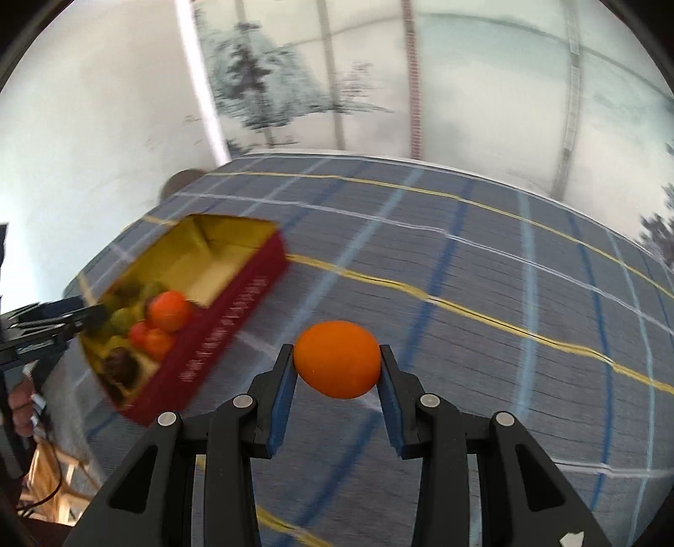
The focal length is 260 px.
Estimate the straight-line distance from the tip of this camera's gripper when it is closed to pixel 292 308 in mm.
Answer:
119

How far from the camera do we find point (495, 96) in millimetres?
474

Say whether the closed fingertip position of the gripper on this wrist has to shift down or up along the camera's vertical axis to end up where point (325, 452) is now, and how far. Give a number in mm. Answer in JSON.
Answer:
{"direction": "down", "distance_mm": 74}

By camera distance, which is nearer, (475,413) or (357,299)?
(475,413)

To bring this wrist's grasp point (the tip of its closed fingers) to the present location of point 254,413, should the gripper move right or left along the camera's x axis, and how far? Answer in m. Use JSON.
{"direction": "left", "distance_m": 0.026}

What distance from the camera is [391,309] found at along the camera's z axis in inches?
8.84

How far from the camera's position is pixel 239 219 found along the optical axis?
283mm

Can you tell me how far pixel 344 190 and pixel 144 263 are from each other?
12.69 inches

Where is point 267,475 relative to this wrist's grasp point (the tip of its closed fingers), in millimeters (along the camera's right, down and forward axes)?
(-46, 90, 5)

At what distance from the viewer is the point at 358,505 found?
4.66 inches

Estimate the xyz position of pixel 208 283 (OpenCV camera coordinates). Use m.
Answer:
(-0.149, -0.003, 0.281)

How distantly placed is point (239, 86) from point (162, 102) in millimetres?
560

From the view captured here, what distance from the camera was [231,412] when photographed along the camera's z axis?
6.8 cm

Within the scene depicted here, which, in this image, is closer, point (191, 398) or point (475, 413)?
point (475, 413)

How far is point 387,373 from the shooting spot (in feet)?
0.302

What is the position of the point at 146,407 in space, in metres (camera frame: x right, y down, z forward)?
(-0.140, 0.091, 0.139)

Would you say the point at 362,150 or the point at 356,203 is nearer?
the point at 356,203

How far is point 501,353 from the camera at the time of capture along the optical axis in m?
0.177

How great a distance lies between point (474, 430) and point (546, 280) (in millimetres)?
257

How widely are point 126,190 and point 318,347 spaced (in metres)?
1.801

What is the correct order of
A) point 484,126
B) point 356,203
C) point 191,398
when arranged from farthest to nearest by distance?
point 484,126
point 356,203
point 191,398

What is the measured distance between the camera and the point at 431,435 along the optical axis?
0.062m

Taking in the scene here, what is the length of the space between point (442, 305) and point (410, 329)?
4.2 cm

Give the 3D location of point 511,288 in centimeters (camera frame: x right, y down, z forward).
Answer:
(18.1, 0.2, 22.1)

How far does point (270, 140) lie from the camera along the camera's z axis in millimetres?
1321

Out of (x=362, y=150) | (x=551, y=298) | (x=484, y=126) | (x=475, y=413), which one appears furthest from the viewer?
(x=362, y=150)

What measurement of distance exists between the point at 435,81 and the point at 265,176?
584 mm
